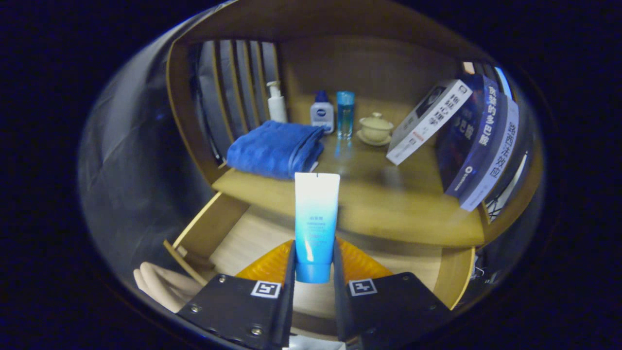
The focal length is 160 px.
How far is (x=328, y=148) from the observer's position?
36.0 centimetres

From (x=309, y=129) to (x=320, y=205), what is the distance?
238 mm

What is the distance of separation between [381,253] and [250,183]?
286mm

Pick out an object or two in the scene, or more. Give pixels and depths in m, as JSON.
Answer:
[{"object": "open wooden drawer", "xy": [228, 233], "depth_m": 0.306}, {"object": "bench", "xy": [388, 204], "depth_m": 0.222}]

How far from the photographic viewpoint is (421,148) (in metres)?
0.347

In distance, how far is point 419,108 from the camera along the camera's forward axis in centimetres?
26.9

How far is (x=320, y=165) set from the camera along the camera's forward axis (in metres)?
0.307

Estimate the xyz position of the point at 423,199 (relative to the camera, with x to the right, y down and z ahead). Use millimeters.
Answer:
(181, 34, 222)

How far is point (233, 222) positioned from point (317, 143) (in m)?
0.272

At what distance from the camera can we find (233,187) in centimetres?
26.9

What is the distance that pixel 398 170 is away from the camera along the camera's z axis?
0.282m

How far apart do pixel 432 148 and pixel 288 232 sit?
1.438 feet

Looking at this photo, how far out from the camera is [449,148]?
0.756ft

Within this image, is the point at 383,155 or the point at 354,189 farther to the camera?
the point at 383,155

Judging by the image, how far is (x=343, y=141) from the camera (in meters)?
0.381

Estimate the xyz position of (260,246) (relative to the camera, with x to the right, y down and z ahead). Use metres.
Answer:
(-0.111, 0.149, 0.282)

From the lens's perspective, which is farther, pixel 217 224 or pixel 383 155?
pixel 383 155
